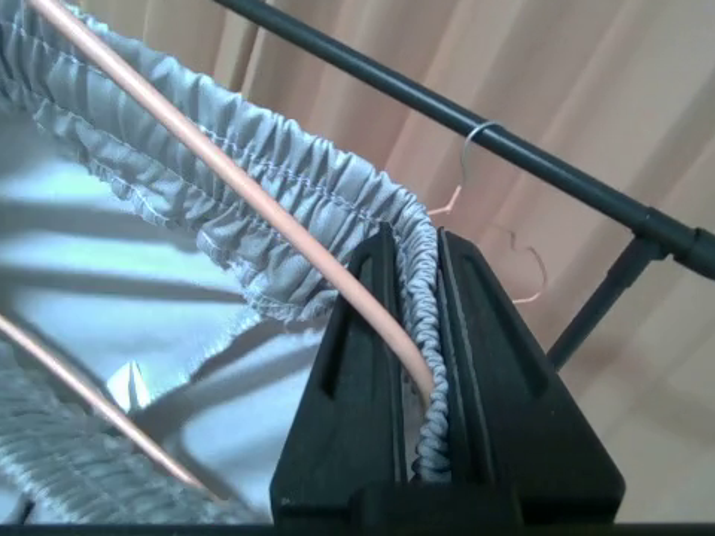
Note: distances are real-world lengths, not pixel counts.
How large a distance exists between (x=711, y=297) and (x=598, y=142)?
0.880 feet

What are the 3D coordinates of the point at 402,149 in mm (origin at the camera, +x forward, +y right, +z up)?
(696, 67, 172)

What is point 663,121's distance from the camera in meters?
0.538

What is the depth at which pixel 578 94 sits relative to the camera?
56.1 centimetres

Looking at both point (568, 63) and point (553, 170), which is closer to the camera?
point (553, 170)

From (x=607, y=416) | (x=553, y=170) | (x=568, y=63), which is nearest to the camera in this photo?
(x=553, y=170)

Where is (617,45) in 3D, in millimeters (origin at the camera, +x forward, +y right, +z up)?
(524, 292, 250)

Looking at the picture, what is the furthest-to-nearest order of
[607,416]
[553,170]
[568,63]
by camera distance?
[607,416], [568,63], [553,170]

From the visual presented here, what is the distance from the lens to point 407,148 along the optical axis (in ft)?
2.272

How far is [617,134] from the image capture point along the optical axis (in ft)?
1.859

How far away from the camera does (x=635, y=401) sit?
735mm

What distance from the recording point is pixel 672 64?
51.2 cm

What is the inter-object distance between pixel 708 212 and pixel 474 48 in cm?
35.5

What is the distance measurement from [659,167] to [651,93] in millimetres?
91

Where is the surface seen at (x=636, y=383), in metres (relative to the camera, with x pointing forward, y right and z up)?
(0.720, 0.432, -0.179)

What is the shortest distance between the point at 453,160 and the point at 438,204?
0.076 metres

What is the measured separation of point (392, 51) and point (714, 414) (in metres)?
0.716

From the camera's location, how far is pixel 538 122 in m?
0.605

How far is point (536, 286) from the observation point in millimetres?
713

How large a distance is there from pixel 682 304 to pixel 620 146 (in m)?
0.246

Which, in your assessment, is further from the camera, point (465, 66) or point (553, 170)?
point (465, 66)

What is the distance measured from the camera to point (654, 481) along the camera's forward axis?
79.2 cm
